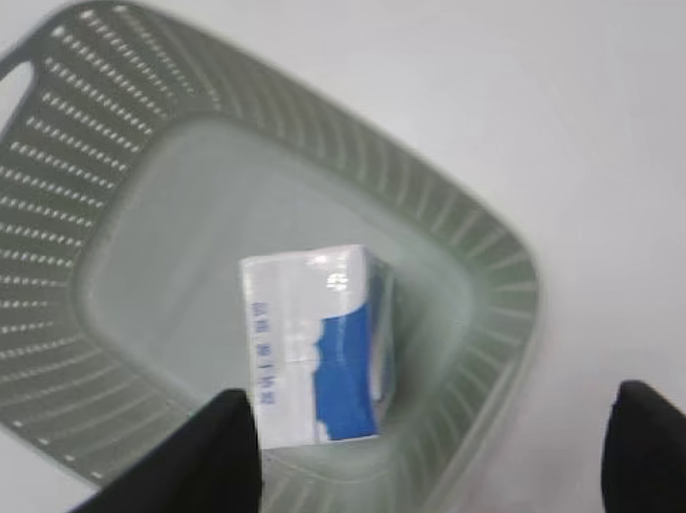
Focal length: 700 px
From the lens, the basket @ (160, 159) is about 300mm away.
For the TCP to aim directly at the basket, the required in-plane correction is 114mm to the left and 3mm up.
